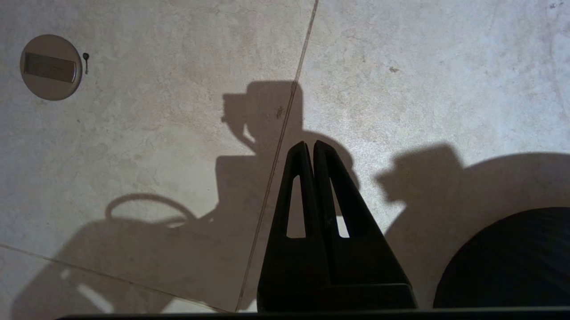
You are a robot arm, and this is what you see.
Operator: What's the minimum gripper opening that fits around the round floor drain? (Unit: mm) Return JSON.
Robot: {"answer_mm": 60}
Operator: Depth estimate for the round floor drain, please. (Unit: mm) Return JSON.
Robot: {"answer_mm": 264}
